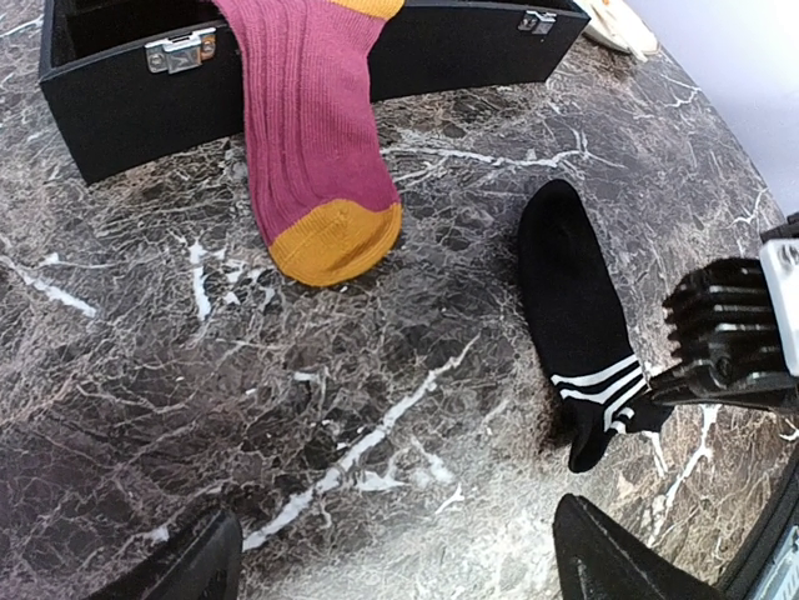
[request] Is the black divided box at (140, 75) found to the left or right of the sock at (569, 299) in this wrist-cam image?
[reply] left
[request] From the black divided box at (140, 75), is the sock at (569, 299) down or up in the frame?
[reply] down
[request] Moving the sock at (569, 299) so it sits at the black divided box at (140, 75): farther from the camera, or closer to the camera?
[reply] closer
